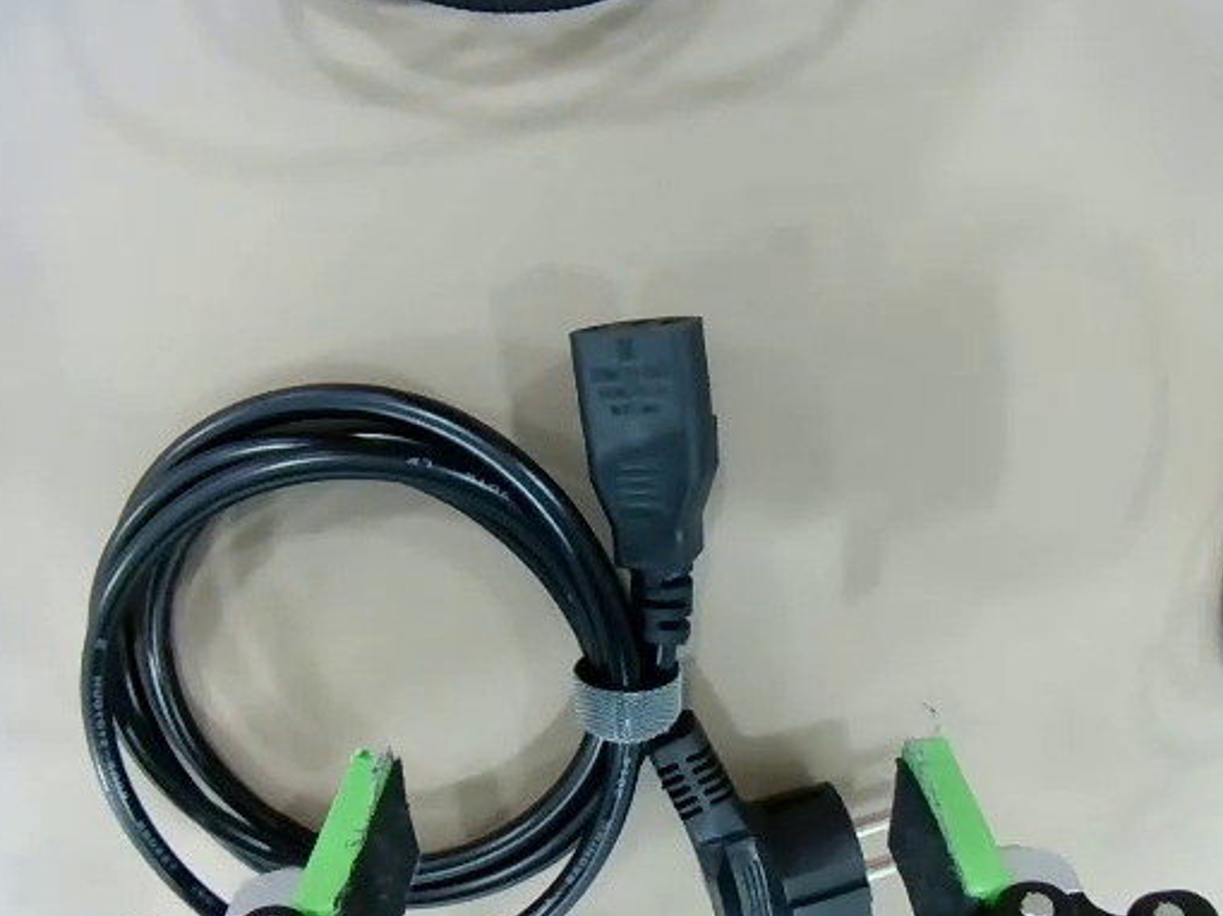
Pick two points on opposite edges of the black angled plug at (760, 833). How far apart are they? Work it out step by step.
Physical size ~ 3.4 cm
Opposite edges: (698, 858), (841, 801)
Apparent size = sqrt((841 - 698)**2 + (858 - 801)**2) = 154 px
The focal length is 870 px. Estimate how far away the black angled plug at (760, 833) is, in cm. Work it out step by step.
Distance = focal length * physical size / apparent size = 870 * 3.4 / 154 = 19.2 cm
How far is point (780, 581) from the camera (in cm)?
18.6
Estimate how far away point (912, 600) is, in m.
0.192
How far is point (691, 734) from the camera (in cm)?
17.6
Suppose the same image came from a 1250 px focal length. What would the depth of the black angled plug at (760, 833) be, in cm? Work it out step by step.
Distance = focal length * physical size / apparent size = 1250 * 3.4 / 154 = 27.6 cm
